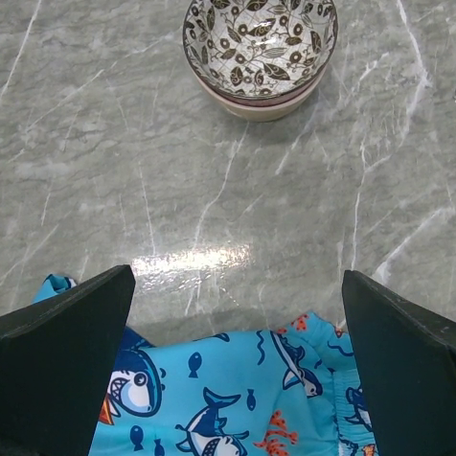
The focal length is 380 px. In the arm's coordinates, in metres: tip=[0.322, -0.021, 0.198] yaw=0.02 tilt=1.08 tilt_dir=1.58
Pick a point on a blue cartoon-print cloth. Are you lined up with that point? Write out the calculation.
Blue cartoon-print cloth: pixel (264, 395)
Going straight down, the gripper lands at: (241, 294)
Offset right in the picture ~ 0.019 m
Offset up in the picture ~ -0.072 m
Picture right, in the arm's axes = (cos(yaw), sin(yaw)) = (cos(0.02), sin(0.02)) = (1.000, 0.020)
Picture up, in the arm's axes = (-sin(yaw), cos(yaw)) = (-0.020, 1.000)
Move = offset right * picture right + offset up * picture up = 0.019 * (1.000, 0.020) + (-0.072) * (-0.020, 1.000) = (0.020, -0.072) m
Target = tip + move = (0.322, -0.021) + (0.020, -0.072) = (0.342, -0.093) m
Length of the move = sqrt(0.020**2 + (-0.072)**2) = 0.075 m
Lined up (within 0.02 m)? 0.075 >= 0.02, so no
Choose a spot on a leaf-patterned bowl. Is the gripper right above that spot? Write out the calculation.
Leaf-patterned bowl: pixel (258, 52)
Going straight down, the gripper lands at: (241, 294)
Offset right in the picture ~ 0.012 m
Offset up in the picture ~ 0.209 m
Picture right, in the arm's axes = (cos(yaw), sin(yaw)) = (cos(0.02), sin(0.02)) = (1.000, 0.020)
Picture up, in the arm's axes = (-sin(yaw), cos(yaw)) = (-0.020, 1.000)
Move = offset right * picture right + offset up * picture up = 0.012 * (1.000, 0.020) + 0.209 * (-0.020, 1.000) = (0.008, 0.209) m
Target = tip + move = (0.322, -0.021) + (0.008, 0.209) = (0.330, 0.188) m
Length of the move = sqrt(0.008**2 + 0.209**2) = 0.209 m
Lined up (within 0.02 m)? 0.209 >= 0.02, so no
